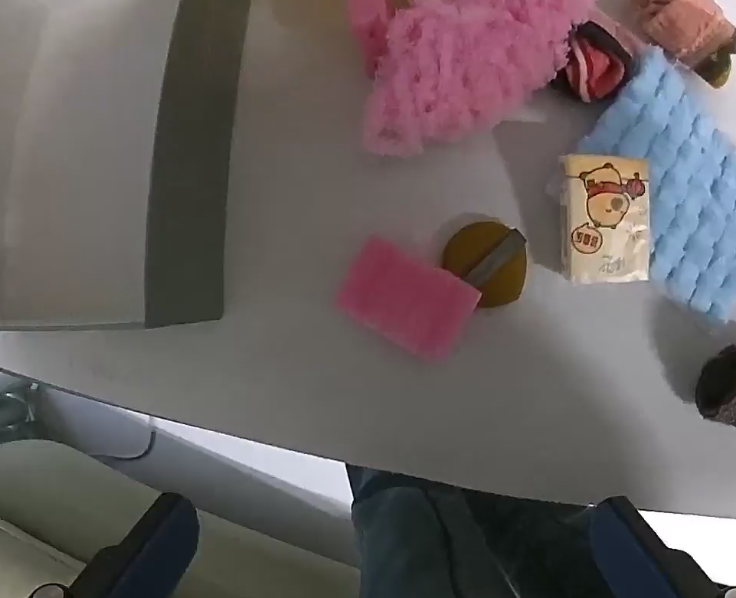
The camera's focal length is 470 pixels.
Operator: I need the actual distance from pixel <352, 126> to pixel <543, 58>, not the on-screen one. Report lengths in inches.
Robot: About 5.6 inches.
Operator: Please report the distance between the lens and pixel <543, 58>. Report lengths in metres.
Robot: The depth is 0.271 metres.
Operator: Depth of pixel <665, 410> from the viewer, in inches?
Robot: 12.3 inches or so.
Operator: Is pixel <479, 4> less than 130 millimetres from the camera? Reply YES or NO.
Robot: NO
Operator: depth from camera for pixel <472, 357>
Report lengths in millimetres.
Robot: The depth is 323 millimetres.
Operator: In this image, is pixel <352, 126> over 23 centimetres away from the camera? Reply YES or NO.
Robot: YES
